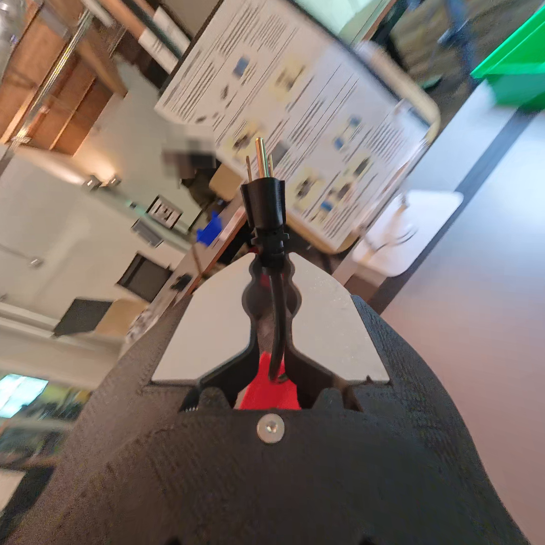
I'm trying to figure out how much farther back the instruction board at (297, 118) is than the plug at (263, 206). Any idea? Reply in plain English.
Something like 304 mm.
What's the z-distance of the spot at (377, 130) from the camera? Reply in plain English.
Estimated at 439 mm.
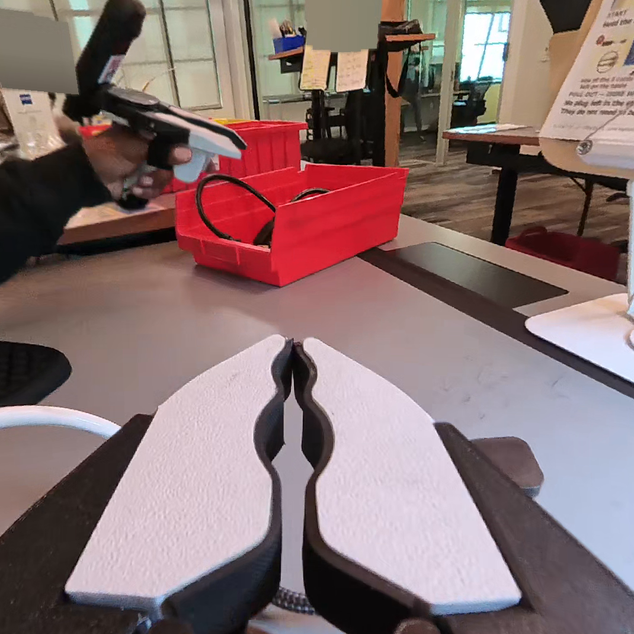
I'm trying to figure out how much farther back the red bin at (319, 229) is than the spot at (564, 333). Any idea? Reply in plain English.
Something like 178 mm.
What's the z-distance of the spot at (23, 134) from the camera? Reply in plain English.
Estimated at 1192 mm.
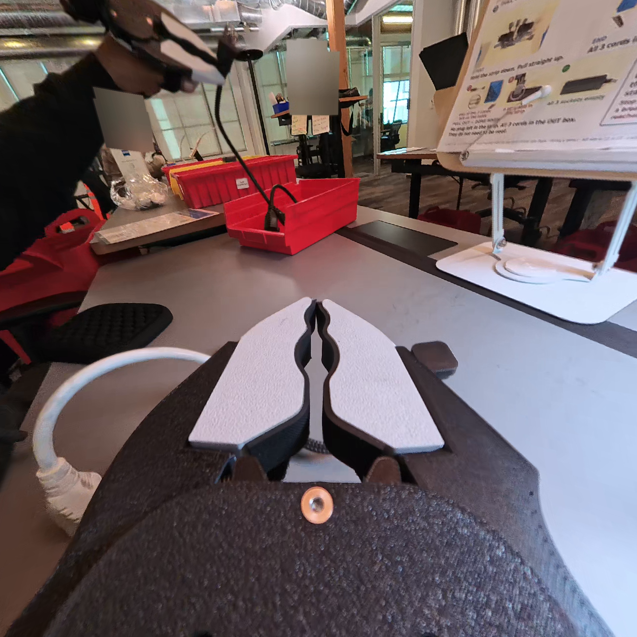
I'm trying to figure out how much farther back the red bin at (310, 220) is than the spot at (164, 548). Any idea? Reply in plain English.
Something like 540 mm.
What's the z-distance of the spot at (575, 16) from the camera? Reply in plain English.
Estimated at 277 mm.
